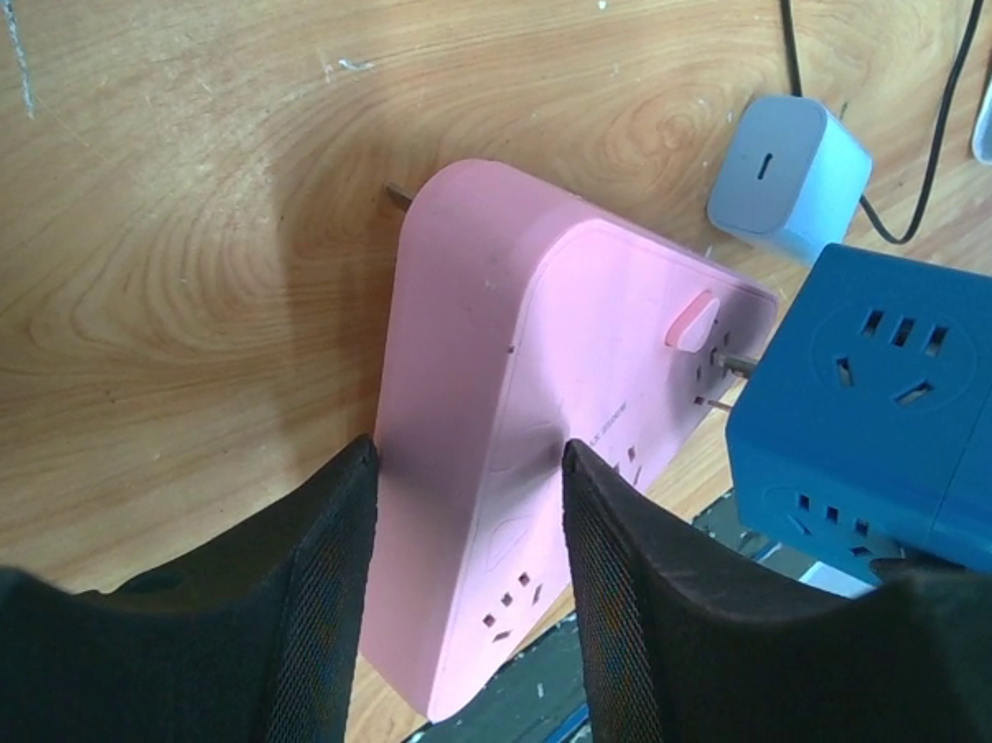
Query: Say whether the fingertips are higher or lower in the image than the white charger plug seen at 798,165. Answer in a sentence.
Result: The fingertips are lower in the image.
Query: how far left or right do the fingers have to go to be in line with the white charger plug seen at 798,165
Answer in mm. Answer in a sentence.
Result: The lateral shift required before the jaws line up with the white charger plug seen at 798,165 is 92 mm right.
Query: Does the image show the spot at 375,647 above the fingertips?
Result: No.
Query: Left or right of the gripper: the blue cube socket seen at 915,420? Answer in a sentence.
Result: To grasp the blue cube socket seen at 915,420, the jaws have to slide right.
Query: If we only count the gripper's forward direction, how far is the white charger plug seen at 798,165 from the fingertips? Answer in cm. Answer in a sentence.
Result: Ignoring sideways offset, the white charger plug seen at 798,165 is ahead of the fingertips along the gripper's pointing direction by 9.3 cm.
